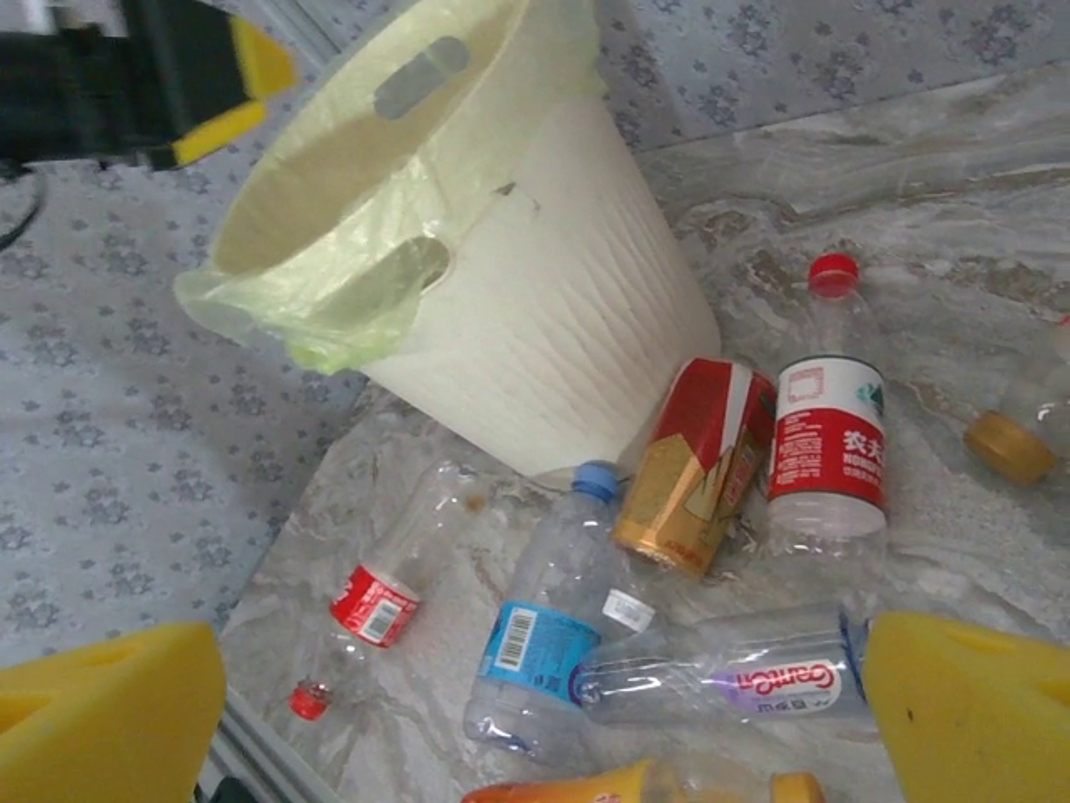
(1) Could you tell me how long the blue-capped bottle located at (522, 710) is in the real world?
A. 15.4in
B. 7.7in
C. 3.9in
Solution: B
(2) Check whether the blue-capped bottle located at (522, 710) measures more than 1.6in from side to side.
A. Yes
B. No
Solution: A
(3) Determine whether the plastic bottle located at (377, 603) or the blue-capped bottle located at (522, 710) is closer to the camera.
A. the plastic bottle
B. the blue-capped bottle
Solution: B
